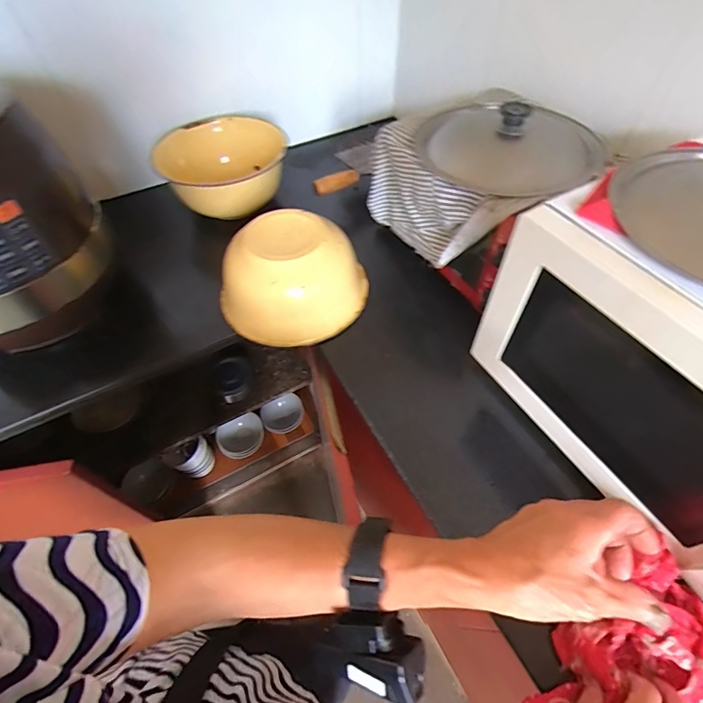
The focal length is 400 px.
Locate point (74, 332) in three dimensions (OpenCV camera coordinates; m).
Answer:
(-0.439, -0.031, 0.641)

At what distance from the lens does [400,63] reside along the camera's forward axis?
0.96 metres

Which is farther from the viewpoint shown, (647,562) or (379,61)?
(379,61)

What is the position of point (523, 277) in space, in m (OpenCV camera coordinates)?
(0.181, -0.078, 0.426)

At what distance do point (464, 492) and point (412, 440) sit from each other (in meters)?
0.09

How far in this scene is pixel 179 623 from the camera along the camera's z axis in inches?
10.29

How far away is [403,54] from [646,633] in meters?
1.13

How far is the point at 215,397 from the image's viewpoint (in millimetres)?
970

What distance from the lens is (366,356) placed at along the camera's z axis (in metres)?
0.59

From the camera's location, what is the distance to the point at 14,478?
54.2 cm

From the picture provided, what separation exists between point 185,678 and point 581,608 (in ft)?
1.14

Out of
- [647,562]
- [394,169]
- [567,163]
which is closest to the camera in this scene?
[647,562]

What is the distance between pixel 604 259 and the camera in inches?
14.33

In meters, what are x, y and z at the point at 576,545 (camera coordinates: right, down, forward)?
(0.139, 0.120, 0.248)

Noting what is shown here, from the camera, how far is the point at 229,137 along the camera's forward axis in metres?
0.82

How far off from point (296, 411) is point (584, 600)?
112.0 centimetres

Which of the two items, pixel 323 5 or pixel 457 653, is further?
pixel 457 653

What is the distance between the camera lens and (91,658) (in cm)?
20.6

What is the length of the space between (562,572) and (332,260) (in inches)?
18.47

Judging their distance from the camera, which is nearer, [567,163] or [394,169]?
[567,163]

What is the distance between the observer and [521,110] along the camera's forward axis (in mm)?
531

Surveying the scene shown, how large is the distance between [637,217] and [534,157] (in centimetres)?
21.8

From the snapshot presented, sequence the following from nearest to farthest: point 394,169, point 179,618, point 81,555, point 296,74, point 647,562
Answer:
1. point 81,555
2. point 179,618
3. point 647,562
4. point 394,169
5. point 296,74
